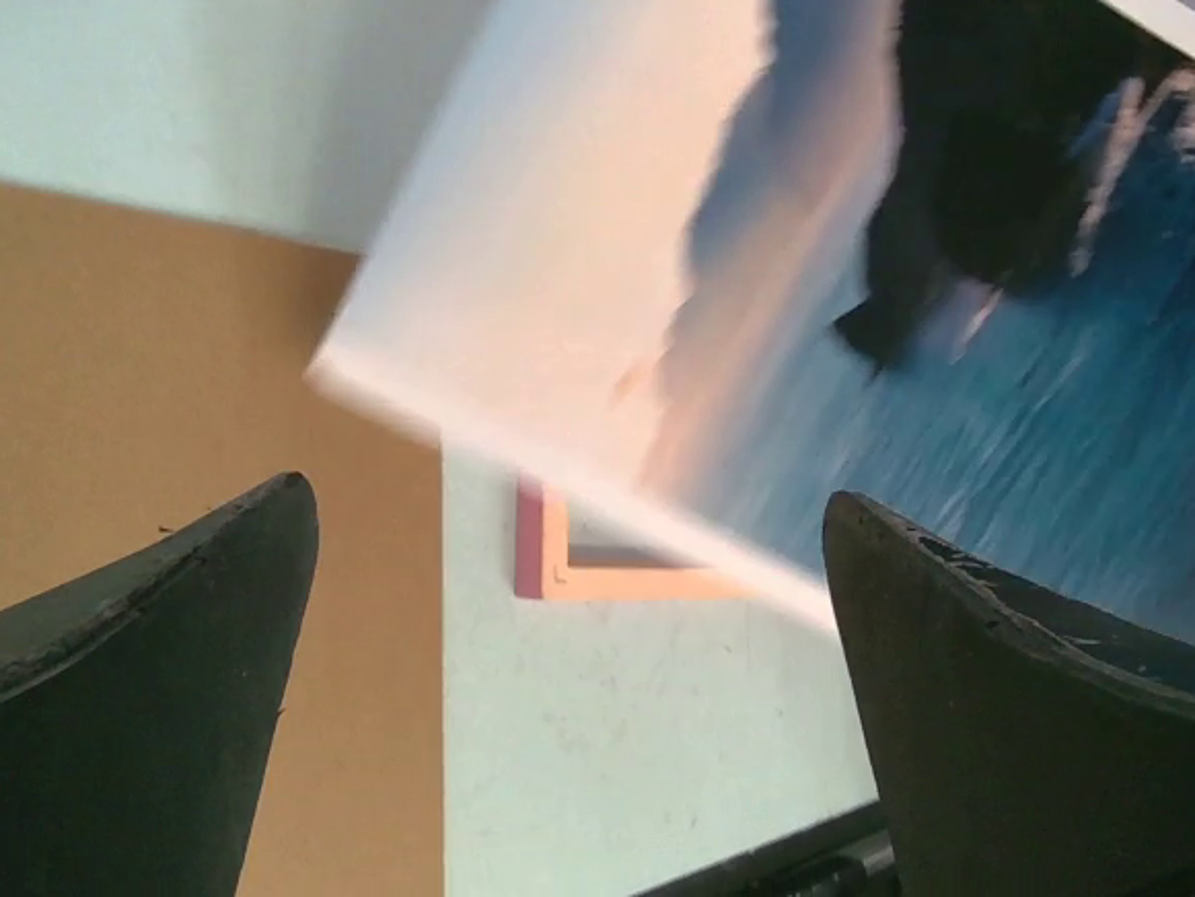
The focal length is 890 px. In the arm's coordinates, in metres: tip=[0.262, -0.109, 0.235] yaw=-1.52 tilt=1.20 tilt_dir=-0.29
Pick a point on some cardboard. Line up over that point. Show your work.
Cardboard: pixel (3, 361)
Where the gripper would land: (162, 548)
Gap right in the picture: about -0.057 m
Gap up in the picture: about 0.061 m
Picture right, in the arm's axes = (cos(yaw), sin(yaw)) = (cos(-1.52), sin(-1.52)) = (0.051, -0.999)
Picture up, in the arm's axes = (-sin(yaw), cos(yaw)) = (0.999, 0.051)
Move = gap right * picture right + gap up * picture up = -0.057 * (0.051, -0.999) + 0.061 * (0.999, 0.051) = (0.058, 0.060) m
Goal = tip + move = (0.262, -0.109) + (0.058, 0.060) = (0.320, -0.049) m
Length of the move = sqrt(0.058^2 + 0.060^2) = 0.083 m
Already lined up (within 0.02 m)? 0.083 >= 0.02, so no
